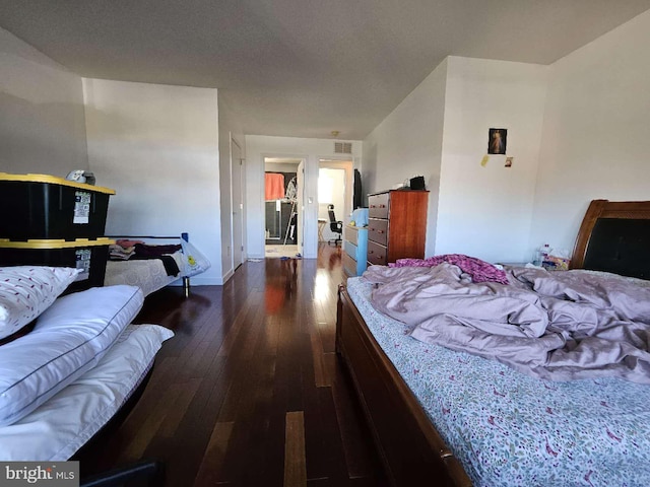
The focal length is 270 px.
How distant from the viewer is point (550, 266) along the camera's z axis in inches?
96.0

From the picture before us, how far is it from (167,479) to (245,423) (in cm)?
35

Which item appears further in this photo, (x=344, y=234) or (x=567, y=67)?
(x=344, y=234)

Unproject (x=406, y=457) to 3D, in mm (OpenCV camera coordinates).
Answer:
(237, 620, 787)

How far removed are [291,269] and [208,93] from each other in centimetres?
277

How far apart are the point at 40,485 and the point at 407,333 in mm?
1029

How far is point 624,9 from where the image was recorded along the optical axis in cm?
189

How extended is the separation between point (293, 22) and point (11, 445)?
2623 millimetres

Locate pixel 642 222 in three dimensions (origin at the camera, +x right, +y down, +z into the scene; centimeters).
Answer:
(220, -14, 188)

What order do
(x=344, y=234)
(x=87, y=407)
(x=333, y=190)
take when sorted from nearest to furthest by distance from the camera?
(x=87, y=407)
(x=344, y=234)
(x=333, y=190)

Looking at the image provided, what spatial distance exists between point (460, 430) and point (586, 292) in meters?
0.99

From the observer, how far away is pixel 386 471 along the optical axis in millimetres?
944

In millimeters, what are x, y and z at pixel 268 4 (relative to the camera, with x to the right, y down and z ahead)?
(-395, -1675, 1900)

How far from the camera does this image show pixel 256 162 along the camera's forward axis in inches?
206

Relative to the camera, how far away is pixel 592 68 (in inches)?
88.7

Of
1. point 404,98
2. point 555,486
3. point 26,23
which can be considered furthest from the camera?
point 404,98

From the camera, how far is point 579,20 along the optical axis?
2012 mm

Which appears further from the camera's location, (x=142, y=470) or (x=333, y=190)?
(x=333, y=190)

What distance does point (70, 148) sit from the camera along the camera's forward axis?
2.92m

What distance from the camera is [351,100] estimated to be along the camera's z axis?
3.55m

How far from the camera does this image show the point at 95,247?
1624mm

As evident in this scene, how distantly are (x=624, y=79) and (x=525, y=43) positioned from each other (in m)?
0.77

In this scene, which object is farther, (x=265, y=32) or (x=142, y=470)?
(x=265, y=32)
